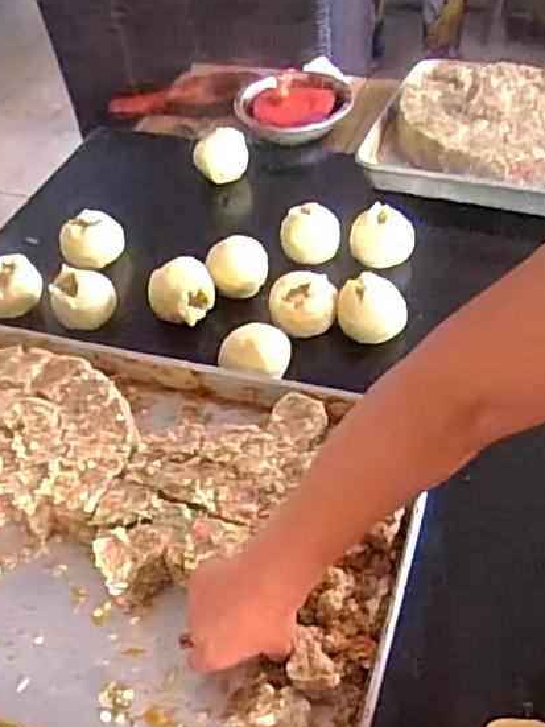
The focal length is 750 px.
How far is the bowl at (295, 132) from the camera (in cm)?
121.6
